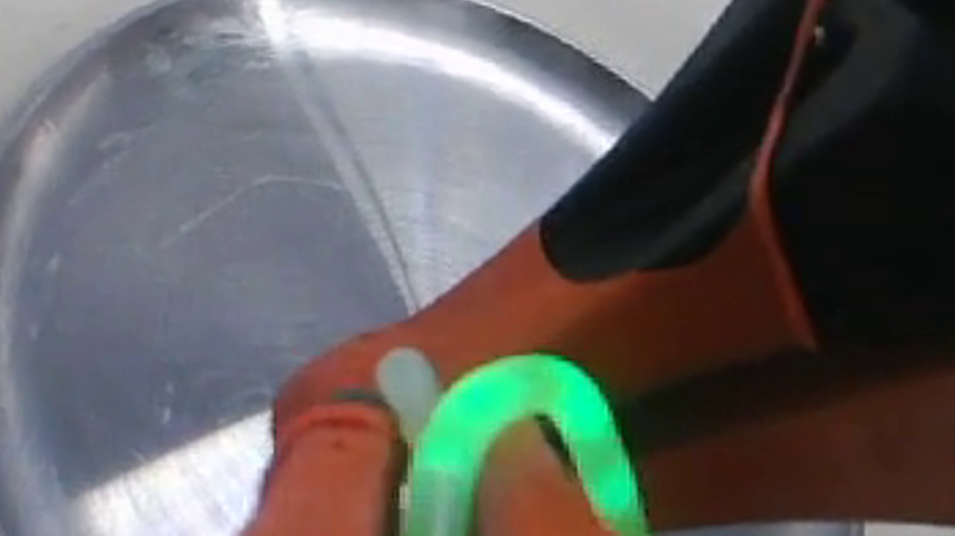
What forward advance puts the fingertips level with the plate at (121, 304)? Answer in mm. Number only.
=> 226
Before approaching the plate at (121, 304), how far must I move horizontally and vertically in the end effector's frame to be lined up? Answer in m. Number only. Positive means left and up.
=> (0.079, -0.104)
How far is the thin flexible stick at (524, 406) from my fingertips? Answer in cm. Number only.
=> 2.2
